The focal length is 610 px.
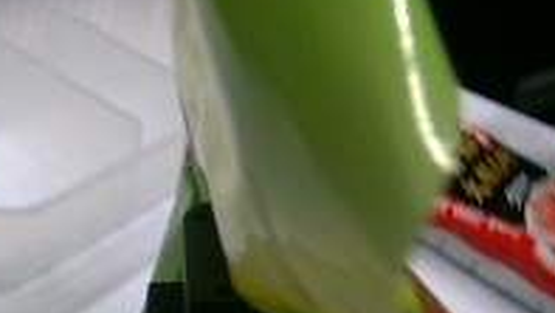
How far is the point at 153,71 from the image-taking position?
1.098ft

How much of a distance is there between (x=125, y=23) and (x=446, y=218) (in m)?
0.251

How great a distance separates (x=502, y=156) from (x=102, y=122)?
11.34 inches

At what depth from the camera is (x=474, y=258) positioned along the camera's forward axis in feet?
1.176

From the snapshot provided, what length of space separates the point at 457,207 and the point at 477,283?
0.047 meters

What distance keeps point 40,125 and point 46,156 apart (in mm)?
19

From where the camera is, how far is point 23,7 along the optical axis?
1.143 feet

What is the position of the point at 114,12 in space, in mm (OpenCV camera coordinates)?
(-113, -99, 422)

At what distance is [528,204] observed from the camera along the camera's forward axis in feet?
1.350

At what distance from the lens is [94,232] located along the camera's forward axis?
28.7cm

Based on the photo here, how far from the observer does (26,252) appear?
24.4 cm

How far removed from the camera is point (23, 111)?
1.056 feet

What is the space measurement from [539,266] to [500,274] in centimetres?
2.3

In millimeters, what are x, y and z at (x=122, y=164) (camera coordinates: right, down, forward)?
(-70, 4, 270)

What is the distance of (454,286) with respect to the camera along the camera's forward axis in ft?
1.168

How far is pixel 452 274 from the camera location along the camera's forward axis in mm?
364

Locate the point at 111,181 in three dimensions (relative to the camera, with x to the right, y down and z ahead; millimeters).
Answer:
(-75, 11, 268)
